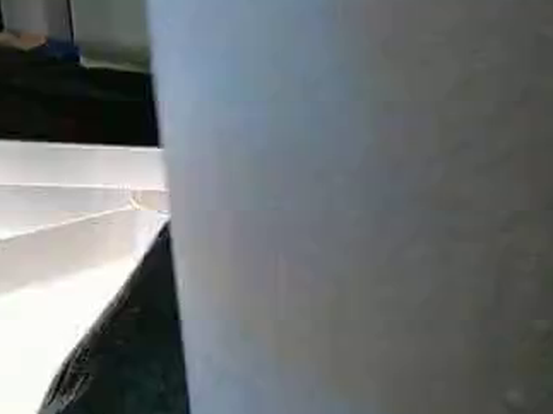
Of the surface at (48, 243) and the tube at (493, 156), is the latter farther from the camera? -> nope
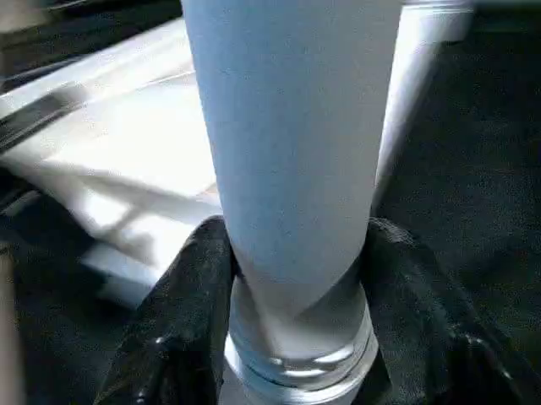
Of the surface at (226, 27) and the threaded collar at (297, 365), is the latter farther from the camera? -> yep
